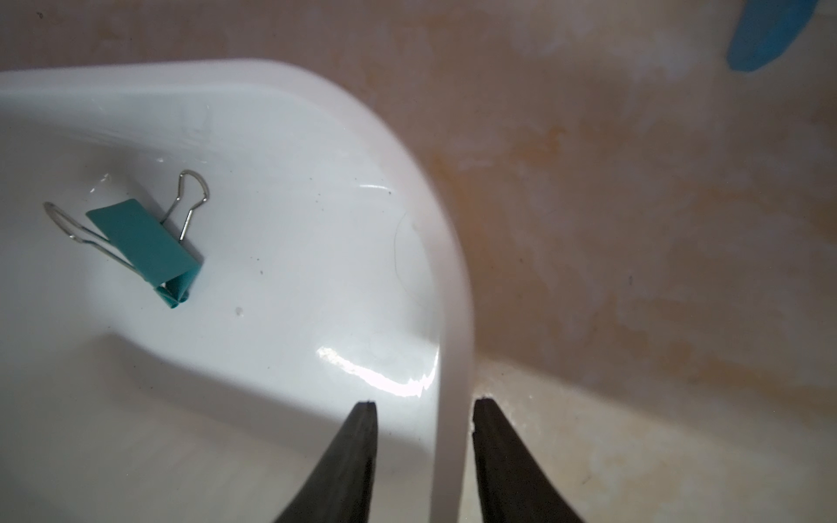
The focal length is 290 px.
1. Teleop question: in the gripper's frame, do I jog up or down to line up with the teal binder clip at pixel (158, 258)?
up
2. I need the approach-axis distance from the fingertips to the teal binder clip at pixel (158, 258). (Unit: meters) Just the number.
0.068
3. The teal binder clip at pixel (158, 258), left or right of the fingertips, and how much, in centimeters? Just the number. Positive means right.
-13.2
